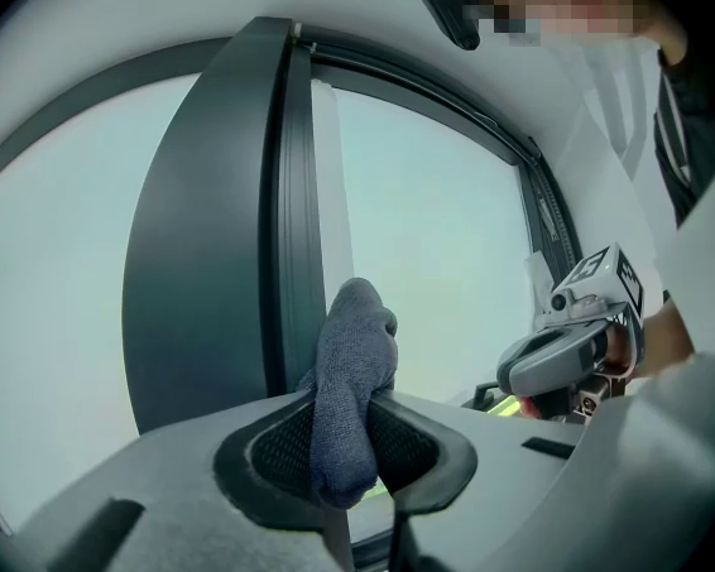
* **closer: the cloth seen at <350, 380> or the point at <438, 168>:** The cloth seen at <350, 380>.
* **the point at <363, 345> camera range:** 9.4 centimetres.
* **lens-to-point at <327, 152> distance:** 28.4 centimetres.
* **camera distance difference the point at <475, 286> vs the point at <416, 312>:** 7.3 centimetres.
* **distant one of the point at <471, 403>, the point at <480, 186>:** The point at <480, 186>.
* **the point at <480, 186> distance from the cloth seen at <350, 380>:** 59.9 centimetres.
